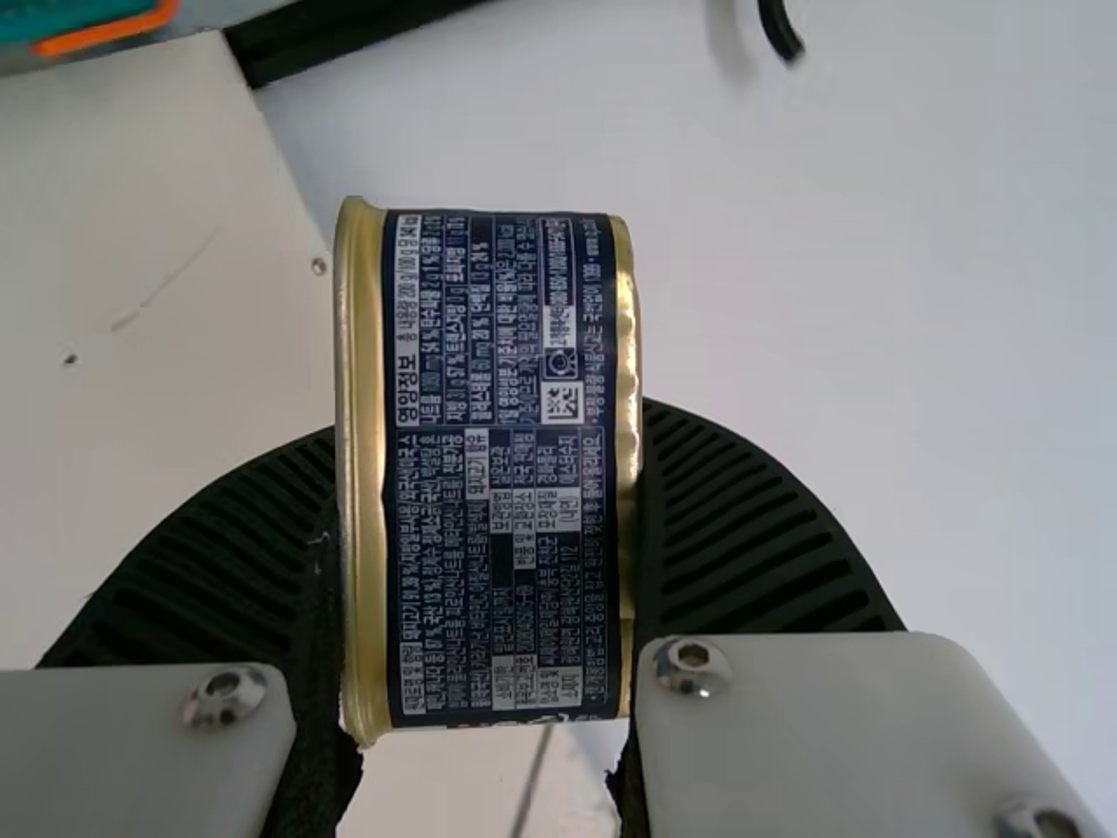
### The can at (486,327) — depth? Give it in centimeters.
10.5 cm

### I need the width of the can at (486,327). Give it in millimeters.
46 mm

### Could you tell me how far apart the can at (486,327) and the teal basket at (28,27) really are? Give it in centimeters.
35.3 cm

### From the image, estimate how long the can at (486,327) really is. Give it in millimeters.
80 mm

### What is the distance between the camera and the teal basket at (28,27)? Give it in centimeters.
31.3 cm

